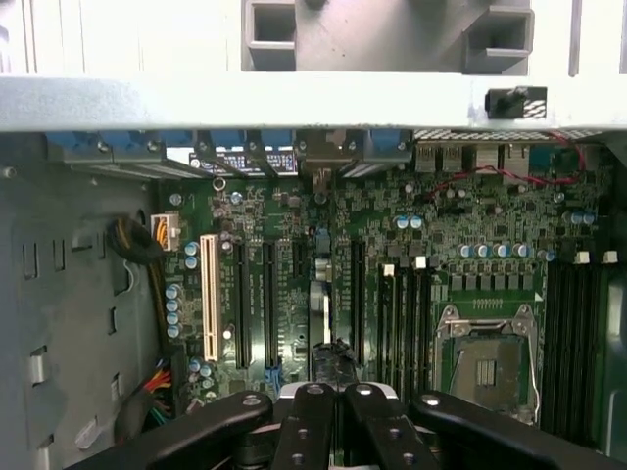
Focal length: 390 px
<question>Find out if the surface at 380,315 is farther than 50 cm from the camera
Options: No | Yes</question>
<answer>No</answer>
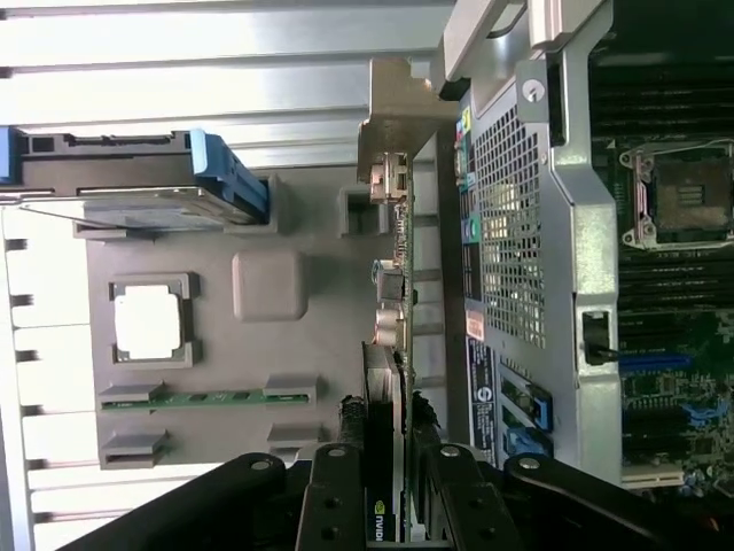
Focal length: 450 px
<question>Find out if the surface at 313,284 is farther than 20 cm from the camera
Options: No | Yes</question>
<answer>Yes</answer>
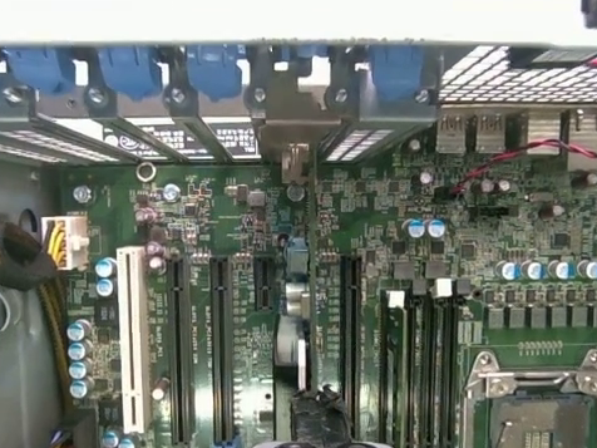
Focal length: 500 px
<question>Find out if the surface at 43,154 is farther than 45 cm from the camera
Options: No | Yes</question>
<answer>No</answer>
